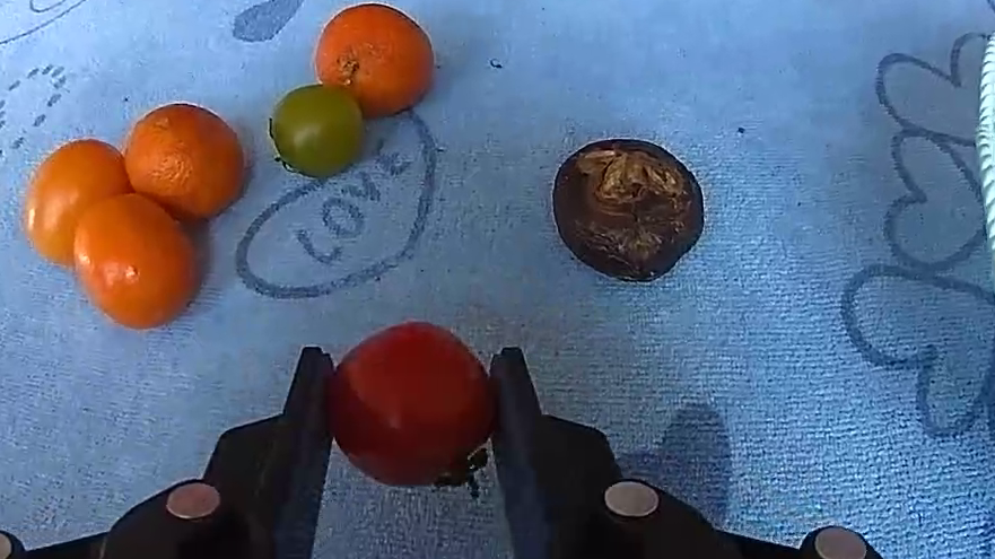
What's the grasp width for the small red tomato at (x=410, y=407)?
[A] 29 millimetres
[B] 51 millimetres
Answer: A
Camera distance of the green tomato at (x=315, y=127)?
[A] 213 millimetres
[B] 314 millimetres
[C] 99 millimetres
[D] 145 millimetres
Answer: A
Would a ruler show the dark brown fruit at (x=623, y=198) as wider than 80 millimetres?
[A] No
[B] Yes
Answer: A
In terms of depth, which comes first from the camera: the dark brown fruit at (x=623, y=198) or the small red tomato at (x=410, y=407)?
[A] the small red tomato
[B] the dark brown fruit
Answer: A
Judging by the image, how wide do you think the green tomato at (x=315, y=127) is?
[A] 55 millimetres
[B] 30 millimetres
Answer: B
